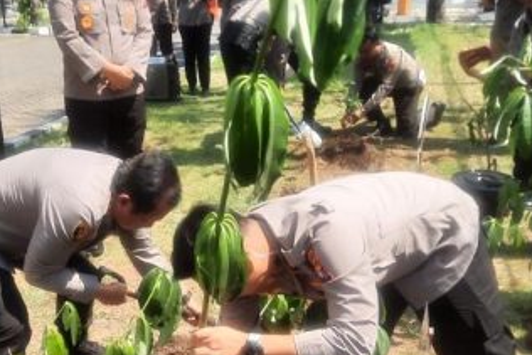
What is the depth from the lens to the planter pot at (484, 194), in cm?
455.9
